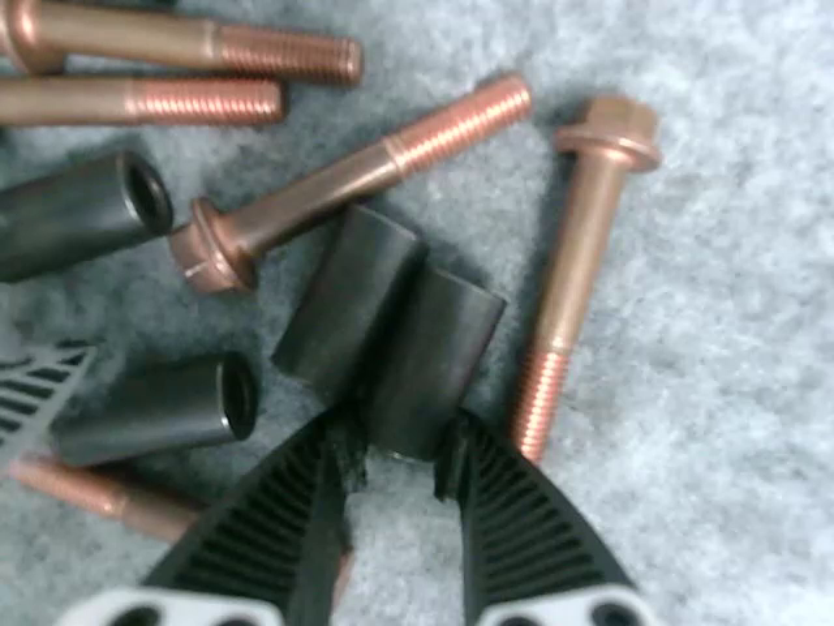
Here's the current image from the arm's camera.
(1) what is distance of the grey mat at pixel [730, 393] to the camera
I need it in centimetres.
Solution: 12.8 centimeters
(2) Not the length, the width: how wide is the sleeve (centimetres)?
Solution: 1.8 centimeters
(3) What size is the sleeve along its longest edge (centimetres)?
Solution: 3.8 centimeters
